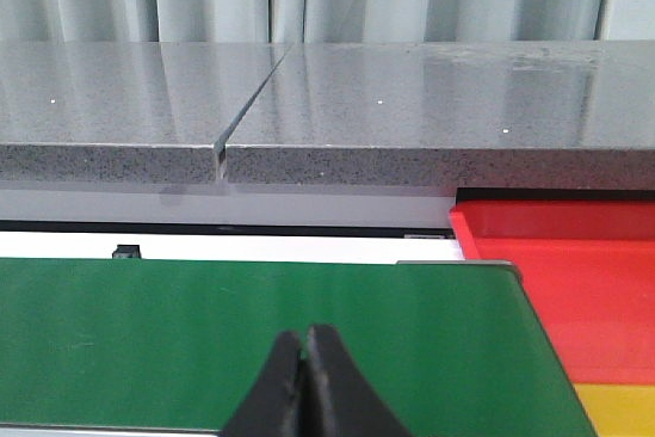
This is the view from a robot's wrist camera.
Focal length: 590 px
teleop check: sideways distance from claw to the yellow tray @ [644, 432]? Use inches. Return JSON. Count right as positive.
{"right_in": 7.6}
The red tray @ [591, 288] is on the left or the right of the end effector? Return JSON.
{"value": "right"}
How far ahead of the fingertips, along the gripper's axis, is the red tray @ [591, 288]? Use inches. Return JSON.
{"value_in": 13.4}
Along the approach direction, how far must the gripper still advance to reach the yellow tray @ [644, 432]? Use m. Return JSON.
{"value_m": 0.179}
